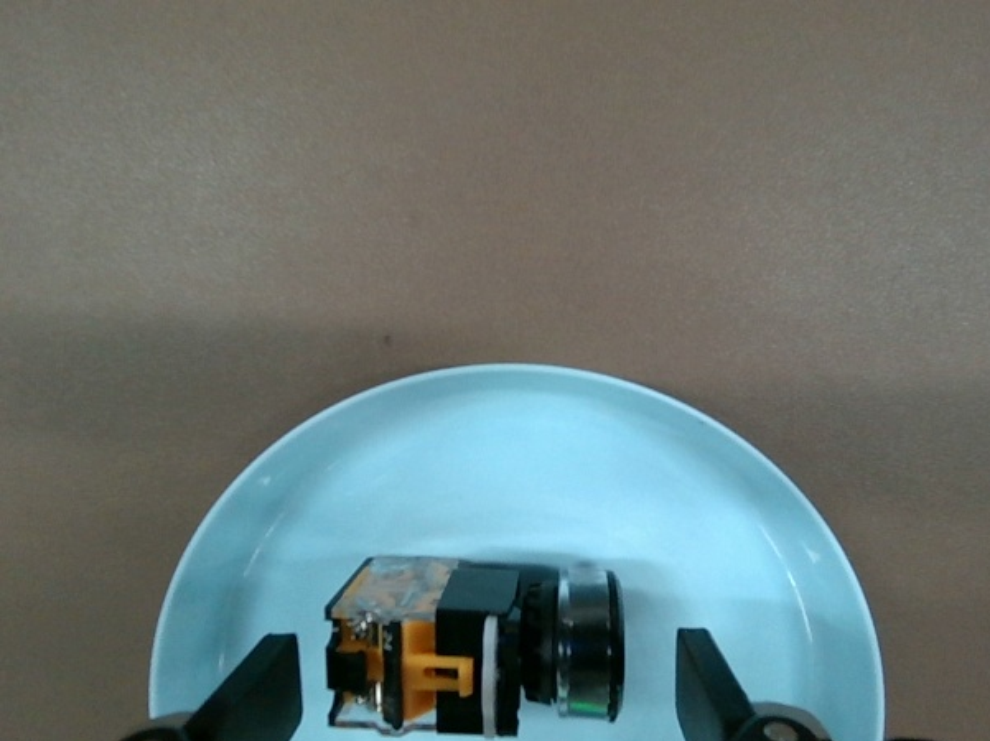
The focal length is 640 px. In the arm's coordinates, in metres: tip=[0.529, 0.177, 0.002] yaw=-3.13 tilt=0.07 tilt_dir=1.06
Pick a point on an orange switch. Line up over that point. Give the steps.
Orange switch: at (470, 646)
Where the gripper would land: (492, 643)
Offset right in the image: about -0.003 m
Offset up in the image: about 0.012 m
Image right, in the arm's axes = (cos(yaw), sin(yaw)) = (cos(-3.13), sin(-3.13)) = (-1.000, -0.012)
Image up, in the arm's axes = (-sin(yaw), cos(yaw)) = (0.012, -1.000)
Move = offset right * image right + offset up * image up = -0.003 * (-1.000, -0.012) + 0.012 * (0.012, -1.000) = (0.003, -0.012) m
Target = tip + move = (0.529, 0.177) + (0.003, -0.012) = (0.532, 0.165) m
Distance to move = sqrt(0.003^2 + (-0.012)^2) = 0.012 m
Lined up before the move (within 0.02 m)? 0.012 < 0.02, so yes
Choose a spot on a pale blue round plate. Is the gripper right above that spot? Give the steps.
Pale blue round plate: at (513, 445)
Where the gripper would land: (492, 643)
Offset right in the image: about 0.006 m
Offset up in the image: about 0.050 m
Image right, in the arm's axes = (cos(yaw), sin(yaw)) = (cos(-3.13), sin(-3.13)) = (-1.000, -0.012)
Image up, in the arm's axes = (-sin(yaw), cos(yaw)) = (0.012, -1.000)
Move = offset right * image right + offset up * image up = 0.006 * (-1.000, -0.012) + 0.050 * (0.012, -1.000) = (-0.005, -0.050) m
Target = tip + move = (0.529, 0.177) + (-0.005, -0.050) = (0.524, 0.127) m
Distance to move = sqrt((-0.005)^2 + (-0.050)^2) = 0.050 m
Lined up (within 0.02 m)? 0.050 >= 0.02, so no
